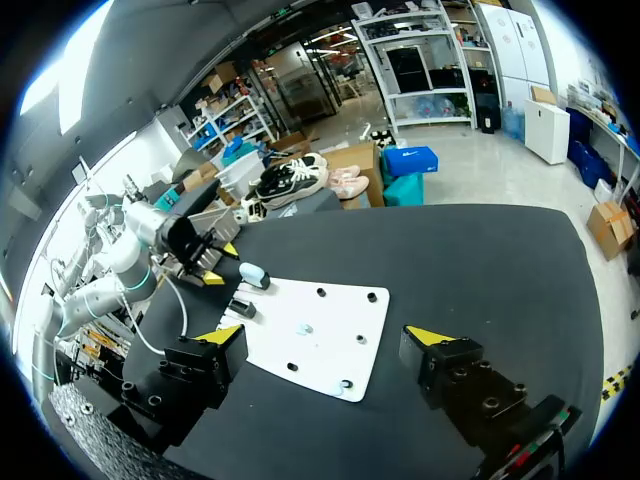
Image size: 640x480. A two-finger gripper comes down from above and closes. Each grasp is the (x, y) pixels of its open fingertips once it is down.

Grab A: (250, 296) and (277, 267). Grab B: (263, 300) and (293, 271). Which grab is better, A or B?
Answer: A

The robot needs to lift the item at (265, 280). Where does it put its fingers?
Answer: [[249, 290], [263, 266]]

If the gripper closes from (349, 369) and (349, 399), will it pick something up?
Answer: Yes

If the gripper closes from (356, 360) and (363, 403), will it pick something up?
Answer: No

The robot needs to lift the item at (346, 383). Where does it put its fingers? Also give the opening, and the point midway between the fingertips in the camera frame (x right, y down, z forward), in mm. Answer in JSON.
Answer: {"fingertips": [[346, 397], [348, 372]], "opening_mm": 32, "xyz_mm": [27, 159, 214]}

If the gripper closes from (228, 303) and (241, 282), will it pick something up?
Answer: No

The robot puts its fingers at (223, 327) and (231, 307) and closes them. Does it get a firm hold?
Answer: No

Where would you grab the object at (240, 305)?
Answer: [[231, 313], [264, 308]]

